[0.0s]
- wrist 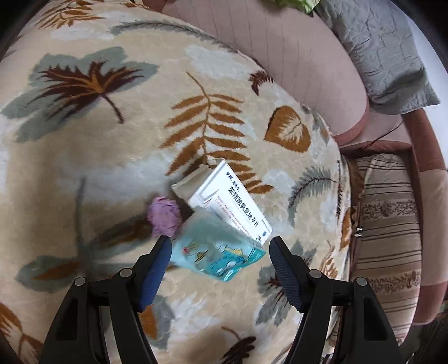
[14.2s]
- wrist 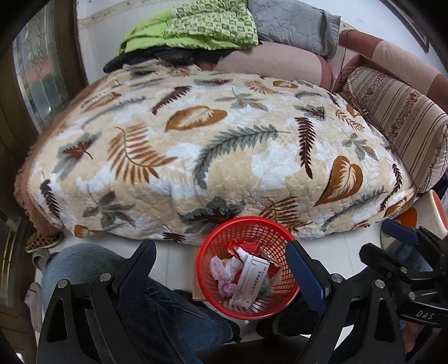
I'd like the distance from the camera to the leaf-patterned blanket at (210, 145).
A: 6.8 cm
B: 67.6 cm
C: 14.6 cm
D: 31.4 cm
D: 31.4 cm
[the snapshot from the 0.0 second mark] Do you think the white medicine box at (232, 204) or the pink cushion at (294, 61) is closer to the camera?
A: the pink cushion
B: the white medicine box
B: the white medicine box
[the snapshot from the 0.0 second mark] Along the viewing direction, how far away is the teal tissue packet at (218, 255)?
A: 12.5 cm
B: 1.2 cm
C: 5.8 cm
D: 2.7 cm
A: 12.5 cm
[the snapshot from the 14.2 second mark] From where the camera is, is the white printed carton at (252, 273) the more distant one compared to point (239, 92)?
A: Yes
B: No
B: No
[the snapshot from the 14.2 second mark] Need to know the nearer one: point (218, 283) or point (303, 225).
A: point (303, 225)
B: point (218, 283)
B: point (218, 283)
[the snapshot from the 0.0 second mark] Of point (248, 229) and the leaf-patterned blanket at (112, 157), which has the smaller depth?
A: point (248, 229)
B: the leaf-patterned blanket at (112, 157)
B: the leaf-patterned blanket at (112, 157)
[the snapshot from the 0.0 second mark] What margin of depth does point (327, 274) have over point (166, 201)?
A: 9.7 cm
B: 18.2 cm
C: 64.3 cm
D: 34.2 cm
B: 18.2 cm
